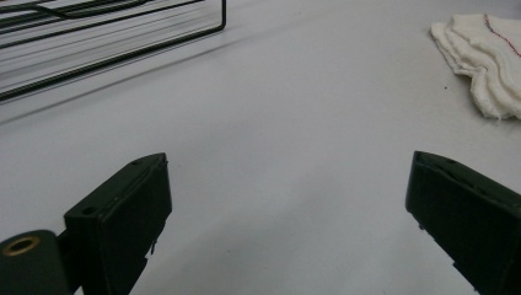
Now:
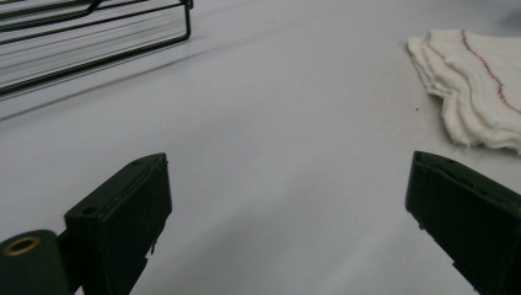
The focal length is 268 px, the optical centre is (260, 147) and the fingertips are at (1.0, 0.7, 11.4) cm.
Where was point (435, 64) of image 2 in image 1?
[460, 46]
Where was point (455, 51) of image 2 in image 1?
[479, 33]
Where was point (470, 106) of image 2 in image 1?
[499, 81]
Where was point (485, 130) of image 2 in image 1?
[516, 103]
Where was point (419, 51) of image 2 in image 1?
[443, 35]
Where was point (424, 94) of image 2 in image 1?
[451, 74]
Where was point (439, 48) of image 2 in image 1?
[463, 32]
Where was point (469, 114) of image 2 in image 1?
[498, 89]
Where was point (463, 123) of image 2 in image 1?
[494, 97]
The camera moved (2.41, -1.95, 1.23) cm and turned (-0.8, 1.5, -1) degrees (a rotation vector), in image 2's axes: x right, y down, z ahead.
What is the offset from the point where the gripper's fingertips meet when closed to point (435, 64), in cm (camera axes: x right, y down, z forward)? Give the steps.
Same point in image 1: (460, 46)
Lens distortion: small
Without the rotation = (460, 46) rotated by (0.8, -1.5, 1) degrees = (452, 47)
Disparity in x = 452 - 435 = 17 px
Pixels from centre = 452 - 260 = 192 px
Depth = (focal length × move right - pixels from centre × move ahead) / disparity = (268 × 2.41 - 192 × 1.23) / 17 = (645.88 - 236.16) / 17 = 409.72 / 17 = 24.1 cm
Right of the camera ≈ 15.9 cm
Down from the camera ≈ -7.6 cm
Offset = (right, down, depth) - fingertips = (15.9, -7.6, 24.1) - (1.0, 0.7, 11.4) = (14.9, -8.3, 12.7) cm
Between the fingers? no
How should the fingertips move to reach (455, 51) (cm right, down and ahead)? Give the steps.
Same point in image 1: (479, 33)
Lens distortion: small
Without the rotation = (479, 33) rotated by (0.8, -1.5, 1) degrees = (471, 35)
Disparity in x = 471 - 455 = 16 px
Pixels from centre = 471 - 260 = 211 px
Depth = (focal length × move right - pixels from centre × move ahead) / disparity = (268 × 2.41 - 211 × 1.23) / 16 = (645.88 - 259.53) / 16 = 386.35 / 16 = 24.1 cm
Right of the camera ≈ 17.7 cm
Down from the camera ≈ -8.8 cm
Offset = (right, down, depth) - fingertips = (17.7, -8.8, 24.1) - (1.0, 0.7, 11.4) = (16.7, -9.5, 12.7) cm
Between the fingers? no
